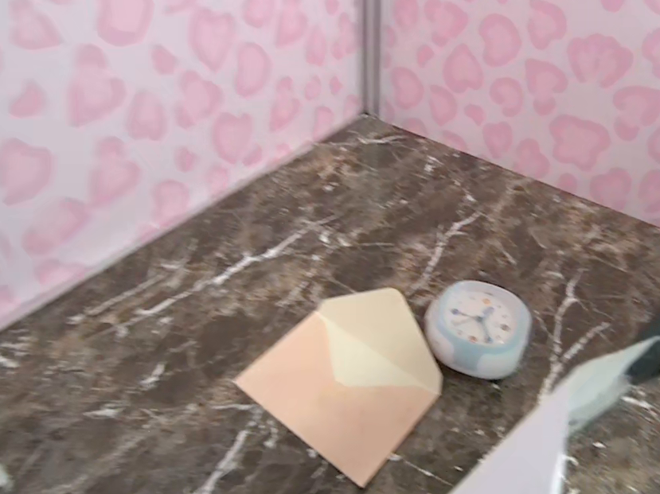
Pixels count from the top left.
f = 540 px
Q: Sweeping your gaze from the left side of the picture, which of the small clock at (476, 314) or the envelope at (349, 381) would you notice later? Format: JSON
A: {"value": "the small clock"}
Q: Reading the image from its left edge, does the envelope at (349, 381) come later than the small clock at (476, 314)? Format: JSON
A: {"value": "no"}
